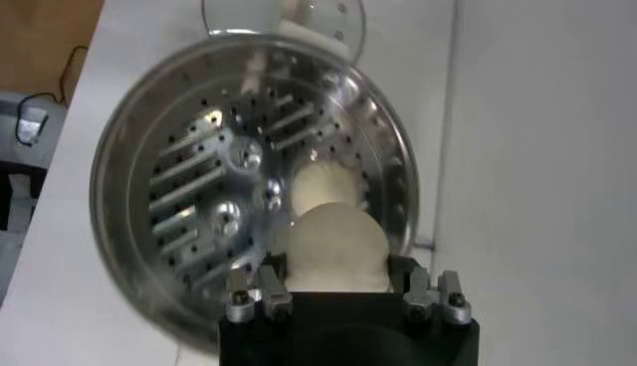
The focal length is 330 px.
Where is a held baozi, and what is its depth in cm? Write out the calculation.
Pixel: (335, 247)
Edges: (287, 247), (387, 247)
Apparent size = 387 - 287 = 100 px
Real size ≈ 7.1 cm
Depth = focal length × real size / apparent size = 330 × 7.1 / 100 = 23.4 cm
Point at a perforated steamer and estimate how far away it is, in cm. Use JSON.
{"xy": [179, 214], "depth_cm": 34.2}
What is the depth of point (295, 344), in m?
0.13
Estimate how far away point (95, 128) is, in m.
0.47
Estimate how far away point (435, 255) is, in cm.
56.0
